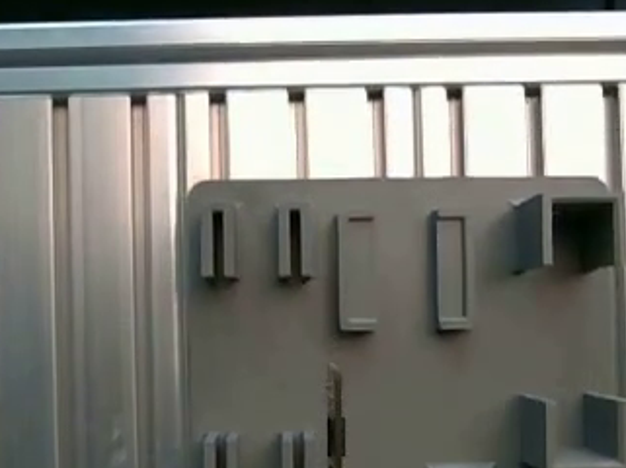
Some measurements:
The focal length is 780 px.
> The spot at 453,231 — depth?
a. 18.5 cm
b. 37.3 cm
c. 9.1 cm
b
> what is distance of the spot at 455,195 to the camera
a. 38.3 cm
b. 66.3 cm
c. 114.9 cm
a
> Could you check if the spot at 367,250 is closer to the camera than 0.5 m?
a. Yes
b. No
a
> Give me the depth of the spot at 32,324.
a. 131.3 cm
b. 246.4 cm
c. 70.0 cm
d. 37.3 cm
d
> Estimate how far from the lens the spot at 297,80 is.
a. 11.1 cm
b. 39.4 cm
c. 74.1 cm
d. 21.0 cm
b
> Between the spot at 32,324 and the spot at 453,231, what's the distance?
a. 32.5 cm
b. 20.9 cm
b
